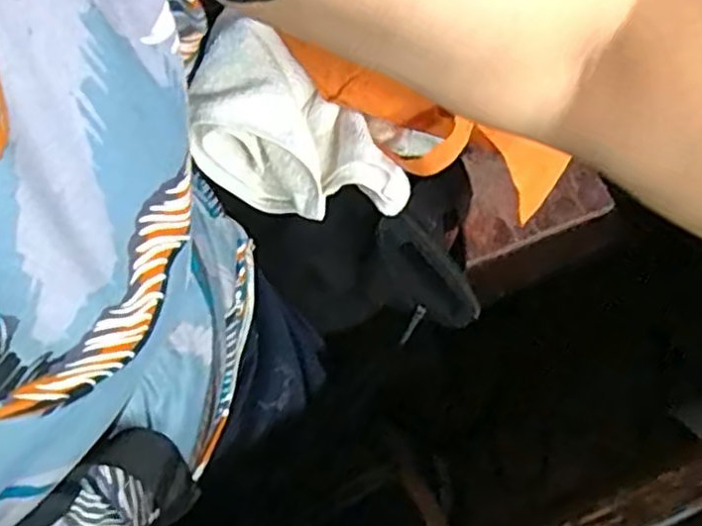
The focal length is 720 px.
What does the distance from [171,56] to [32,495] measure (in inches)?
8.58

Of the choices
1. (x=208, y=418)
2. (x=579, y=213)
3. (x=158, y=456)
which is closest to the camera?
(x=158, y=456)

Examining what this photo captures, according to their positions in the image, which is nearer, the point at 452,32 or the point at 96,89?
the point at 96,89

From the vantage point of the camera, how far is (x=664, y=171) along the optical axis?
0.292 m

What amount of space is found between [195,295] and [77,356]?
156 millimetres

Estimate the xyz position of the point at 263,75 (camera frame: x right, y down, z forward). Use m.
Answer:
(-0.057, -0.120, 0.458)

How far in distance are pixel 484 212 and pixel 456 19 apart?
0.373 metres

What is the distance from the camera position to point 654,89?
0.276 m

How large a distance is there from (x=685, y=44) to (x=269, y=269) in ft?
1.072

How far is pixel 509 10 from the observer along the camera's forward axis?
23.3 centimetres

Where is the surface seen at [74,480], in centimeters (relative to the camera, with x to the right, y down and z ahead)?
(-14.1, 11.1, 36.5)

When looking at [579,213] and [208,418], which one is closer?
[208,418]

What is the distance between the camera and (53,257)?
231 millimetres

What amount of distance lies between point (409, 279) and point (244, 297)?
116mm

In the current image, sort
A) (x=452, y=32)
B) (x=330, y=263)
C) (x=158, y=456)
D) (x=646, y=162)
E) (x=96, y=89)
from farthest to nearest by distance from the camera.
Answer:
1. (x=330, y=263)
2. (x=158, y=456)
3. (x=646, y=162)
4. (x=452, y=32)
5. (x=96, y=89)

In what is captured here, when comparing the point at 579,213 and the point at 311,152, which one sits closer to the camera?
the point at 311,152

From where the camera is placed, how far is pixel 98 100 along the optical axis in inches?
8.51

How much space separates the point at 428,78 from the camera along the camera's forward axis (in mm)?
278

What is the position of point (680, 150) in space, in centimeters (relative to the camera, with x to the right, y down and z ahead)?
(12.5, -4.3, 28.2)

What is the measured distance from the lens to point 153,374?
396mm

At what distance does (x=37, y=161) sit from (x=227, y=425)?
0.301m

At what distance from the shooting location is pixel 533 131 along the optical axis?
0.318m

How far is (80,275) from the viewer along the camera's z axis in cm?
24.0
